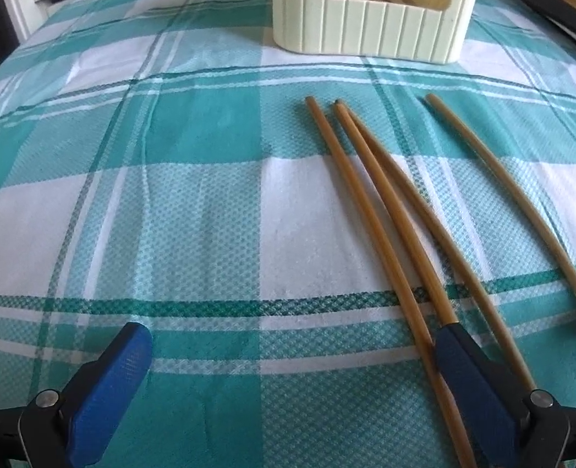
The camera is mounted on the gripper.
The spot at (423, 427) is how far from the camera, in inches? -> About 3.9 in from the camera.
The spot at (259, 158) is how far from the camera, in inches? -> About 6.7 in from the camera.
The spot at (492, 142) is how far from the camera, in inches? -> About 7.1 in from the camera.
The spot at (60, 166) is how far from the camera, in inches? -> About 6.7 in from the camera.
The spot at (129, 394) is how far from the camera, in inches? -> About 3.6 in from the camera.
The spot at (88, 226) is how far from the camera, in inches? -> About 5.7 in from the camera.
